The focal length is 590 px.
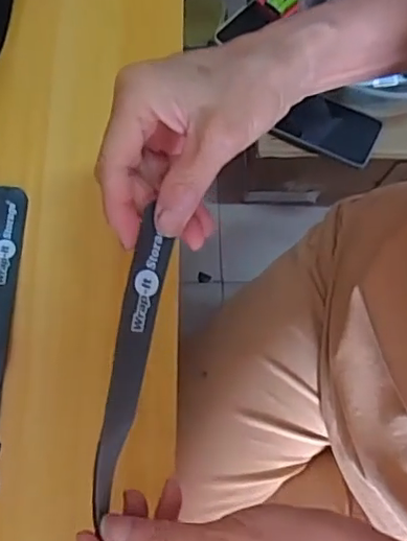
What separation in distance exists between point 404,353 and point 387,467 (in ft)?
0.262

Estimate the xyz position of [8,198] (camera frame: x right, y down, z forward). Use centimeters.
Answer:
(-13.2, -4.9, 38.7)

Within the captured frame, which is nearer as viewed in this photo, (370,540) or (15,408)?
(370,540)

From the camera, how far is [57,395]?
0.357 metres

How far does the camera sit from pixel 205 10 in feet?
3.143

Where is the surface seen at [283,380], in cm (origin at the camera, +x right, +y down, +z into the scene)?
(5.5, 7.7, 42.6)

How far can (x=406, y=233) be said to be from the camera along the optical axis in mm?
372

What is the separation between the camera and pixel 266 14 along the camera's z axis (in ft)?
2.611

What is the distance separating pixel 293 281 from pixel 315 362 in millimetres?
64

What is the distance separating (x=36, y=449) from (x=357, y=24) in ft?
0.964

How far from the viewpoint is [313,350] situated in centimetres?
43.4

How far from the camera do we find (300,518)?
26.5 centimetres

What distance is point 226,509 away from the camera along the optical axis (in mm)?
411

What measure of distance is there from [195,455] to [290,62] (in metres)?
0.257

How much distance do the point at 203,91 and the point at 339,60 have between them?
8.5 cm

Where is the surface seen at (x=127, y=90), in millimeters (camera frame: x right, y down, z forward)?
(-35, -81, 261)

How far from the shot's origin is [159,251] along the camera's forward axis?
0.292 meters

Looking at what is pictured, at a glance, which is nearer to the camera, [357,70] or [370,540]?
[370,540]

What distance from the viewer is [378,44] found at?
0.316m

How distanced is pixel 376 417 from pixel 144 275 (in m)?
0.180
